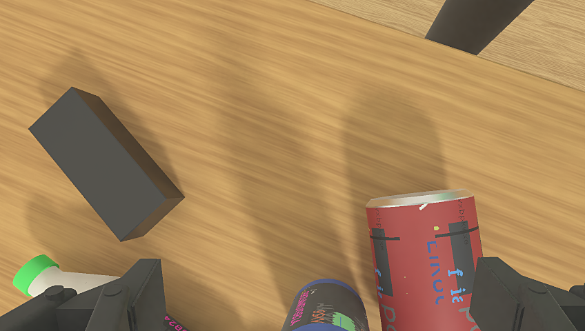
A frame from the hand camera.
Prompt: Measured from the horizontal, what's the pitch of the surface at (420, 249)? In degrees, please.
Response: 15°

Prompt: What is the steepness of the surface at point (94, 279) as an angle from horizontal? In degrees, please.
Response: 80°

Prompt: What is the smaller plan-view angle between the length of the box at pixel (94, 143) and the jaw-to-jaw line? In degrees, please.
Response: 48°

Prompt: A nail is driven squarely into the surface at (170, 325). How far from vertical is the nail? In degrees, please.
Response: 88°

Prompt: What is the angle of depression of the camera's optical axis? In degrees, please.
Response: 83°

